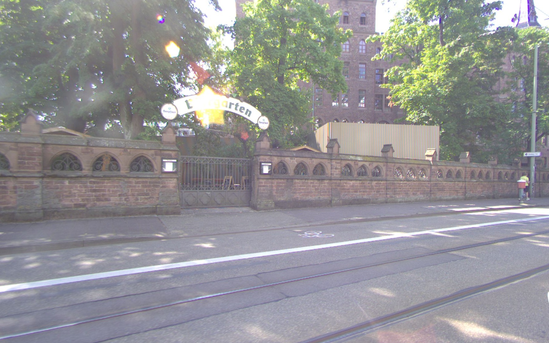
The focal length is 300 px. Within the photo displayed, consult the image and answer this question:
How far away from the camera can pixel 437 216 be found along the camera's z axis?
10951 mm

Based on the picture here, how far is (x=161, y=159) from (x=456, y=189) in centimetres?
1718

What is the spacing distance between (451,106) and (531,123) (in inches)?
500

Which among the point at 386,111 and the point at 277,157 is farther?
the point at 386,111

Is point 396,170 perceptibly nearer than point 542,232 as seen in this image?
No

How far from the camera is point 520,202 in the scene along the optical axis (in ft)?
55.5

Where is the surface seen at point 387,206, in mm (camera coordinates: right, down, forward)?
(4990, 1482, 13137)

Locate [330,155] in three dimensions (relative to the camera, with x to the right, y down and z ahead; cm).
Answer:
(245, -65, 1299)

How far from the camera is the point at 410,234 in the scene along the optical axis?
760cm

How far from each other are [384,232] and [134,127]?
9590mm

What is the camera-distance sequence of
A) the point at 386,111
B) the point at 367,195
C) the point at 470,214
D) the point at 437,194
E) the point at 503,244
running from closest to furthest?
the point at 503,244 → the point at 470,214 → the point at 367,195 → the point at 437,194 → the point at 386,111

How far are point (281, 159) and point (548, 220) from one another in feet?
30.9

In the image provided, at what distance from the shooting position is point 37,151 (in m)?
7.95

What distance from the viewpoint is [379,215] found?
1090 cm

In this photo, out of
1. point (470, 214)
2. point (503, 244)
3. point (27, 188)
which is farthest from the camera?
point (470, 214)

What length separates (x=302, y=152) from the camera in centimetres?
1237

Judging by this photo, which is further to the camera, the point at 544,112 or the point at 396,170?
the point at 544,112

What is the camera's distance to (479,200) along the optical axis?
17030 mm

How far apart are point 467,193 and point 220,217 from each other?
642 inches

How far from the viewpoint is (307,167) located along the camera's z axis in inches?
495

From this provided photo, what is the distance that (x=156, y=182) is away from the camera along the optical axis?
950cm

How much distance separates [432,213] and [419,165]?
16.2 ft

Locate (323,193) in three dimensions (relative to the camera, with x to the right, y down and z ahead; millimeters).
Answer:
(2141, 924, 12965)
